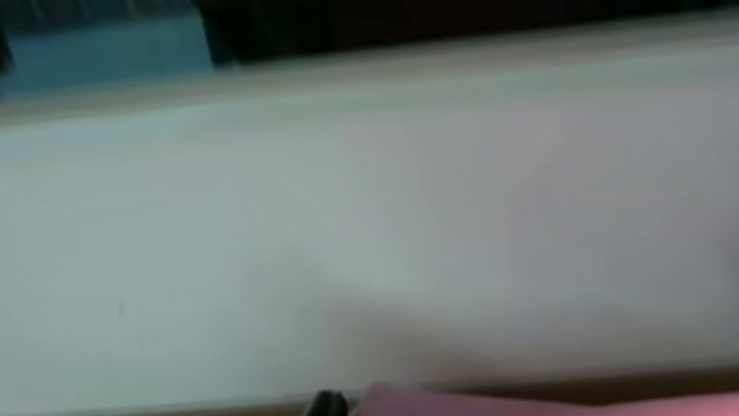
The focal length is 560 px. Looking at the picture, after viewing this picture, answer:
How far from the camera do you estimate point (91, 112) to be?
0.443 m

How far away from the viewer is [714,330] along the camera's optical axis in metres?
0.600

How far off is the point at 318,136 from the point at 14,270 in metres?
0.327

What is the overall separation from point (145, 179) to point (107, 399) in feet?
1.025

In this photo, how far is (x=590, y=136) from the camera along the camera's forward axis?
1.519ft

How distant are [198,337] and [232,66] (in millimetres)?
284

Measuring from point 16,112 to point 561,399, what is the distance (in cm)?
60.6

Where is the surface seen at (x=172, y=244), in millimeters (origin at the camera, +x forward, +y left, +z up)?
(504, 181, -34)

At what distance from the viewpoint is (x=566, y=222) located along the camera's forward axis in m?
0.510

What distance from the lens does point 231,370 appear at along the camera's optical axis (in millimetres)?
602

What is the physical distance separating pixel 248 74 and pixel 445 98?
16.2 cm

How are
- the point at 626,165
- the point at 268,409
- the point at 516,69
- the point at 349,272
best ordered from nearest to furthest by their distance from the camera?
the point at 516,69 < the point at 626,165 < the point at 349,272 < the point at 268,409

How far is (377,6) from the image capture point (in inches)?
17.36

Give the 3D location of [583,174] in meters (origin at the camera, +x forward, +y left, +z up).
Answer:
(0.483, -0.181, 0.028)

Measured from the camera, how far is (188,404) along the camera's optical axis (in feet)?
2.078

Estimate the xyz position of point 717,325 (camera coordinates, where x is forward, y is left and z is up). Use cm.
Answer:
(59.5, -36.4, -12.4)

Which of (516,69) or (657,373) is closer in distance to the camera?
(516,69)

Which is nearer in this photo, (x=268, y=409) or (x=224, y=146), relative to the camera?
(x=224, y=146)

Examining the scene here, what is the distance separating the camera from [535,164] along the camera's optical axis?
475 millimetres

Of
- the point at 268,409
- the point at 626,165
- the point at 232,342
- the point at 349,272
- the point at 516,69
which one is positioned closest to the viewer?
the point at 516,69

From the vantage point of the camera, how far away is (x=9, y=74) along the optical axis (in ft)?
1.493

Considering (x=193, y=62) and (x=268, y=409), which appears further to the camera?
(x=268, y=409)

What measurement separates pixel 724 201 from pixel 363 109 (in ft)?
1.095
